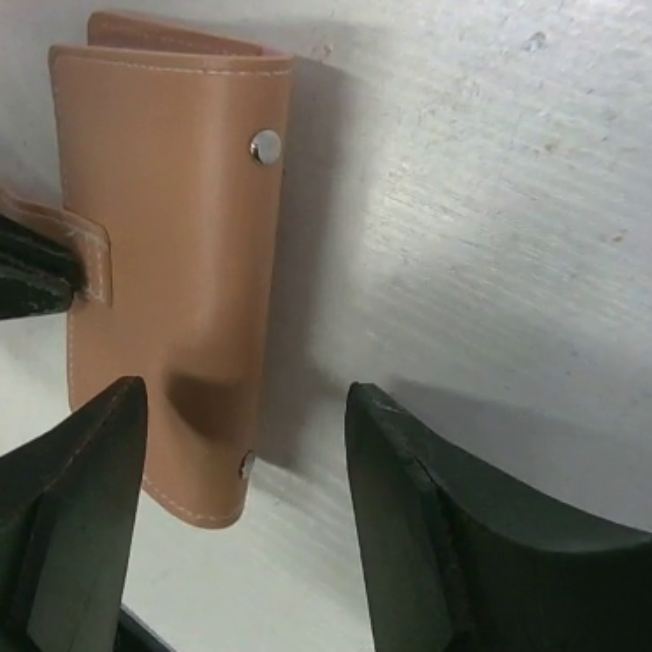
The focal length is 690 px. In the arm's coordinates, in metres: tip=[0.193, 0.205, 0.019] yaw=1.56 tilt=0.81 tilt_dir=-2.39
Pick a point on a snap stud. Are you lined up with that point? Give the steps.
Snap stud: pixel (264, 146)
Where the gripper would land if lowered straight down: (253, 392)
Gap right in the image ≈ 0.004 m
Gap up in the image ≈ 0.053 m
Image right, in the arm's axes = (cos(yaw), sin(yaw)) = (cos(1.56), sin(1.56)) = (0.011, 1.000)
Image up, in the arm's axes = (-sin(yaw), cos(yaw)) = (-1.000, 0.011)
Move = gap right × image right + gap up × image up = 0.004 × (0.011, 1.000) + 0.053 × (-1.000, 0.011) = (-0.053, 0.005) m
New position = tip + move = (0.193, 0.205) + (-0.053, 0.005) = (0.140, 0.210) m
Distance to move = √((-0.053)² + 0.005²) = 0.053 m
Lined up (within 0.02 m)? 0.053 ≥ 0.02, so no
